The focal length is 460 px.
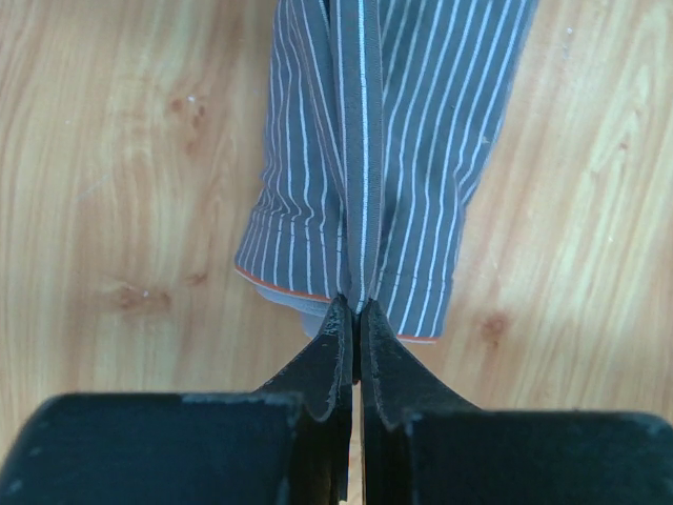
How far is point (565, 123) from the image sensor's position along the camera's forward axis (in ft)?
0.645

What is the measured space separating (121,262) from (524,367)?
7.80 inches

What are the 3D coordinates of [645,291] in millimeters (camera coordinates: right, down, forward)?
(146, 19, 205)

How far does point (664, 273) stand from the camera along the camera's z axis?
0.204m

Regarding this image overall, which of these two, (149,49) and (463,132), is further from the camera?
(149,49)

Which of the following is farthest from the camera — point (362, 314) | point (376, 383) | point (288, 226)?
point (288, 226)

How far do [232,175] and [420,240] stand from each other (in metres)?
0.090

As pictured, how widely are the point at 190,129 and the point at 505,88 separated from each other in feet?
0.447

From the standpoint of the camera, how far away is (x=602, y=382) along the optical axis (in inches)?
8.40

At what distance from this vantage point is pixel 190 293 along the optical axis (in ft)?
0.716

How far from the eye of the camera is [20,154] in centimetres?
21.3

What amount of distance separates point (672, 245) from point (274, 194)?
0.183 metres

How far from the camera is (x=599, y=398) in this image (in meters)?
0.214

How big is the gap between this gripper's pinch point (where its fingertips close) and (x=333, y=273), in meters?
0.021

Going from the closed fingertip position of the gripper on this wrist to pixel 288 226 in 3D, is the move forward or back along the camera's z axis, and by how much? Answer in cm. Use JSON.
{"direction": "forward", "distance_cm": 2.1}

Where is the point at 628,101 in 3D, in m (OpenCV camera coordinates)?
(0.129, -0.067, 0.193)

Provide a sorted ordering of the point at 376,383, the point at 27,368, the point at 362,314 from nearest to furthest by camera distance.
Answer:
the point at 376,383 < the point at 362,314 < the point at 27,368

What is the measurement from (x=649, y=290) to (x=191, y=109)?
0.745ft

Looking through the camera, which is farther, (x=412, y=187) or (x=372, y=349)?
(x=412, y=187)

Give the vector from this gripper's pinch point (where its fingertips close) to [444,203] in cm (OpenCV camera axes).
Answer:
(3.7, -3.9, 3.4)

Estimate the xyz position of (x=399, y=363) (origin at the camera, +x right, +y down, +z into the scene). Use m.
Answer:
(0.013, 0.023, 0.093)

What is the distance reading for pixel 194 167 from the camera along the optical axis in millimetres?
209

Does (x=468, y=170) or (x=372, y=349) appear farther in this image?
(x=468, y=170)

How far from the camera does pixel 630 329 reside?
20.8 centimetres

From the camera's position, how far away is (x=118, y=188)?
0.698ft

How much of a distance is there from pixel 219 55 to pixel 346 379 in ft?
0.548

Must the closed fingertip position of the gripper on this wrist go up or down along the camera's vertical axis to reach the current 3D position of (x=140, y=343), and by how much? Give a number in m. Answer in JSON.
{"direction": "down", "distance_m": 0.025}
